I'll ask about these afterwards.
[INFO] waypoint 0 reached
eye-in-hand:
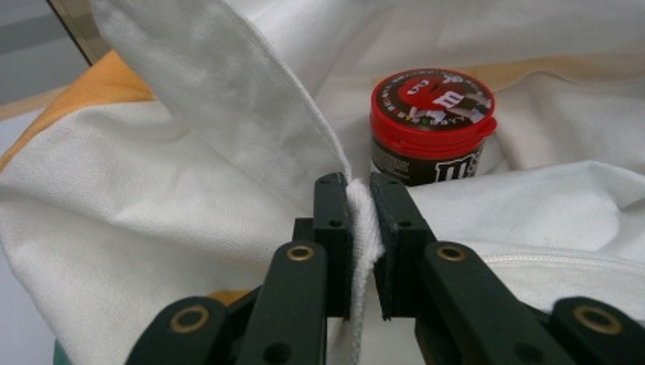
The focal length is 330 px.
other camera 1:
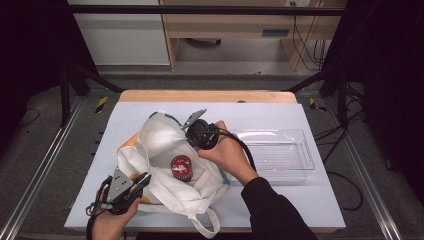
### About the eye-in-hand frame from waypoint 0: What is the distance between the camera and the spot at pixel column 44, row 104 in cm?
About 38.5 centimetres

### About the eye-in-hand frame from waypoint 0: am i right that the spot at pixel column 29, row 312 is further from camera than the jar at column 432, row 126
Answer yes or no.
Yes

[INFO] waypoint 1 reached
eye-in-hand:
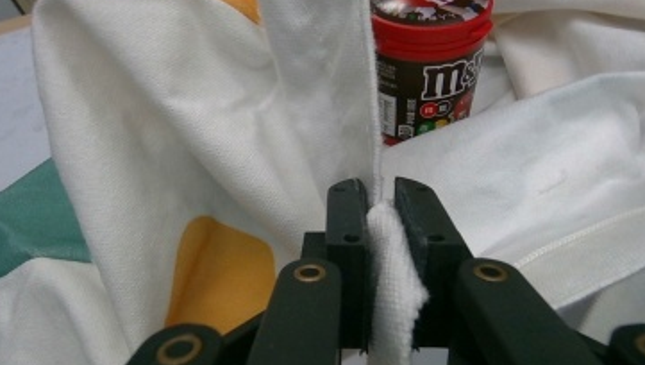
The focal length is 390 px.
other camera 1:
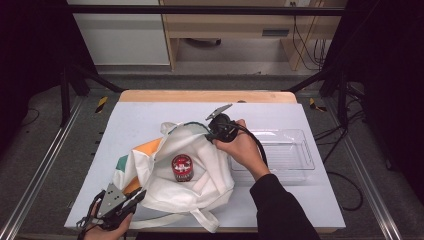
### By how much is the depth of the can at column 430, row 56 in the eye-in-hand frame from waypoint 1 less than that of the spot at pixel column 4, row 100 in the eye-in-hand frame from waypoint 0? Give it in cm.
91.7 centimetres

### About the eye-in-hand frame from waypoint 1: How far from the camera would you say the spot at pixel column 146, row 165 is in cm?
About 13.5 centimetres

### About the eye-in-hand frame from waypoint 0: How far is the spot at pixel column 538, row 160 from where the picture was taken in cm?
About 22.7 centimetres

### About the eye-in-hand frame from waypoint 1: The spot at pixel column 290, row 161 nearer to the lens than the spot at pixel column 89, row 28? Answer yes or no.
No

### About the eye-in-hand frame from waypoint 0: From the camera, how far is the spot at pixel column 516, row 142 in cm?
About 23.8 centimetres

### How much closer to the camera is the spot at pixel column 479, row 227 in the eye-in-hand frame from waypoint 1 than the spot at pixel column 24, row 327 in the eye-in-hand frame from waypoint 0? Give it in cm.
4.0 centimetres

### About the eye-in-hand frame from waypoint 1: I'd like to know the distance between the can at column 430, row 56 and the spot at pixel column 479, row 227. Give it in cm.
About 8.1 centimetres

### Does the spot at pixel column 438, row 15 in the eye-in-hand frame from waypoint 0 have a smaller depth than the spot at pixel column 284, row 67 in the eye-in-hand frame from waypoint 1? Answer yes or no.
No

